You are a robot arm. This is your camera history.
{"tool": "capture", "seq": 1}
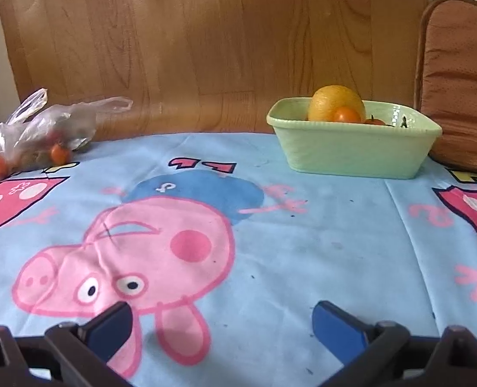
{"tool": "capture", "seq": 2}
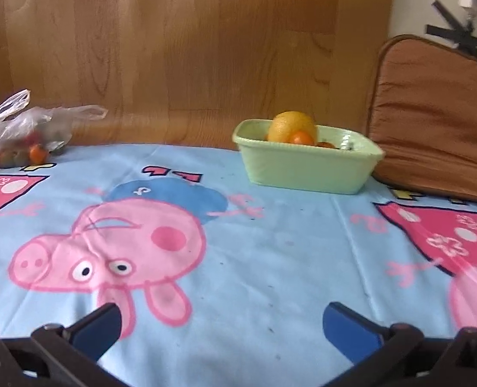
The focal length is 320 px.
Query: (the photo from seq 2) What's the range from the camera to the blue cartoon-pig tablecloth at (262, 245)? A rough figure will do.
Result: 0.25 m
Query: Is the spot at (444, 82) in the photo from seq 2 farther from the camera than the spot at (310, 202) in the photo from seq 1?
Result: yes
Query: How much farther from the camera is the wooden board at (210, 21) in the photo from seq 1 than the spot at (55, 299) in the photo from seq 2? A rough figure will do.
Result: 0.24 m
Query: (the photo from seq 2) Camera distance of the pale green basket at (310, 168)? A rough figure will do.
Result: 0.33 m
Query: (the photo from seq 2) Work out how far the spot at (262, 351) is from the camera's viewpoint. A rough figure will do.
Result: 0.16 m
